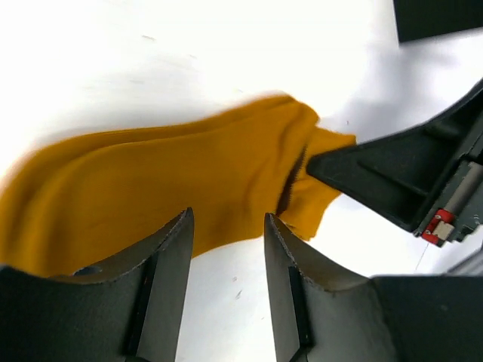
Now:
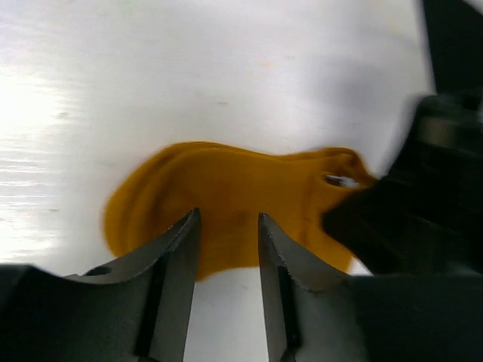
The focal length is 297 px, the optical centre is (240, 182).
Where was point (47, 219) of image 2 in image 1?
out of view
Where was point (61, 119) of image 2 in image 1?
out of view
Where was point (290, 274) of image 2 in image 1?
on the gripper
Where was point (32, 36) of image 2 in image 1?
out of view
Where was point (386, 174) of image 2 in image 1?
moved
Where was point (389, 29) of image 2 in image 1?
out of view
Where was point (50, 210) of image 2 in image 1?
out of view
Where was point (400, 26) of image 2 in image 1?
out of view
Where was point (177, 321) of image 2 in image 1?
on the gripper
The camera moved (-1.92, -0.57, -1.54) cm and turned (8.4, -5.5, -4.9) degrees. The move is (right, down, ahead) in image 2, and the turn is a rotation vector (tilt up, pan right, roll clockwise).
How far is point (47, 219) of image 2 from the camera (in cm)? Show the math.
Same point in image 1: out of view, so can't triangulate
Estimated depth ≈ 14.5 cm
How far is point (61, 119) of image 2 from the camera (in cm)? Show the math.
Same point in image 1: out of view, so can't triangulate
Estimated depth ≈ 14.3 cm
